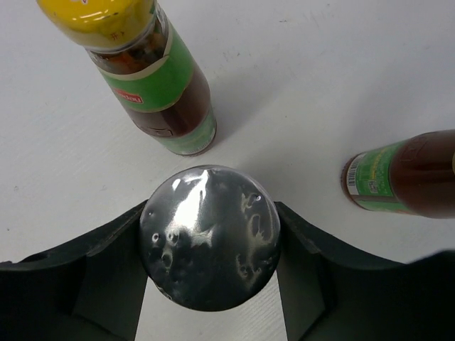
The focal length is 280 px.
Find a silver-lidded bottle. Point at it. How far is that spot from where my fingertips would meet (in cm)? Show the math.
Where the fingertips would meet: pixel (214, 206), depth ≈ 14.9 cm
Silver-lidded bottle: pixel (209, 232), depth ≈ 10.6 cm
Forward = object depth - fingertip depth = 10.6 - 14.9 = -4.3 cm
Right of the fingertips ≈ 0.0 cm
Down from the fingertips ≈ 0.5 cm
Total distance = √(forward² + right² + down²) = √((-4.3)² + 0.0² + 0.5²) = 4.3 cm
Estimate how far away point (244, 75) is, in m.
0.26
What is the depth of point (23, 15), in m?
0.27
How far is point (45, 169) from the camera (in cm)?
25.9
